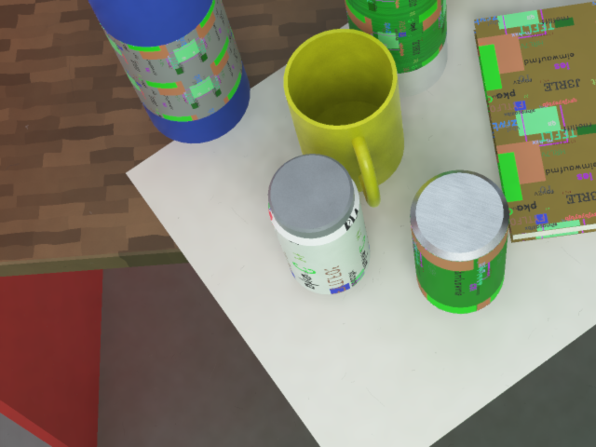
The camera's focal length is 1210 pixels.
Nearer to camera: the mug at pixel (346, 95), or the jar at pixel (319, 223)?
the jar
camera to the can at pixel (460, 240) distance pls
79.8 cm
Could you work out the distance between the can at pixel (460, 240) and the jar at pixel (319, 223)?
9.4 cm
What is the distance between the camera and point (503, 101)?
94.9 cm
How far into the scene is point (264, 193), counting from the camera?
96.4 cm
